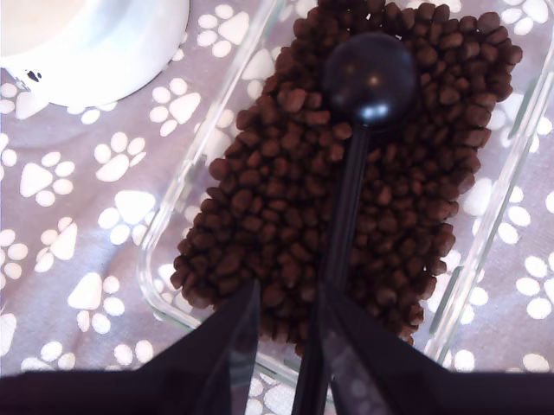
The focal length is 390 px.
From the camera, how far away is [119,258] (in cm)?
21.2

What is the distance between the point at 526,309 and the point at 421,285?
76mm

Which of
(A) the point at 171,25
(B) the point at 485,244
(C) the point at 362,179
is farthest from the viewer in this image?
(A) the point at 171,25

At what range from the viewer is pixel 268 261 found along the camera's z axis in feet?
0.539

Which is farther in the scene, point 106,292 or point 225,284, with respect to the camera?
point 106,292

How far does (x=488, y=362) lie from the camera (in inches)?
7.40

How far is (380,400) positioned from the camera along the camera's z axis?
73mm

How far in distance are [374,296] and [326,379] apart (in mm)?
40

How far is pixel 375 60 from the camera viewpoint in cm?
15.6

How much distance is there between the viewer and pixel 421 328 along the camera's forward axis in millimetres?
192

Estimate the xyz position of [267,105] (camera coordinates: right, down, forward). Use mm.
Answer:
(-7, -46, 172)

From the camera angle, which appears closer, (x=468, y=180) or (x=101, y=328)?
(x=468, y=180)

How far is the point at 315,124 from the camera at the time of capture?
165mm

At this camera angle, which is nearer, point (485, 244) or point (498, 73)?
point (498, 73)

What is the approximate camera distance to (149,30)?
8.33 inches

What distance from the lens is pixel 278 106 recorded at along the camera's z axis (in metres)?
0.174

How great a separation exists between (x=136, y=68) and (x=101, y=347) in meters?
0.152

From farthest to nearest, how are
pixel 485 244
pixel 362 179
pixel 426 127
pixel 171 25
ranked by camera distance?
pixel 171 25 → pixel 485 244 → pixel 426 127 → pixel 362 179

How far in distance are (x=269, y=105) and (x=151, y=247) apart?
10.1 cm

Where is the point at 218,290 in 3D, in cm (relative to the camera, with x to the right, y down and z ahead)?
(-2.6, 3.3, 15.8)

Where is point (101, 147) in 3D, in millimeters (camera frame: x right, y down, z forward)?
(-104, -36, 225)

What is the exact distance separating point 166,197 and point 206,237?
0.056 m

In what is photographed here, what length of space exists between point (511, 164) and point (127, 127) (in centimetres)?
20.9
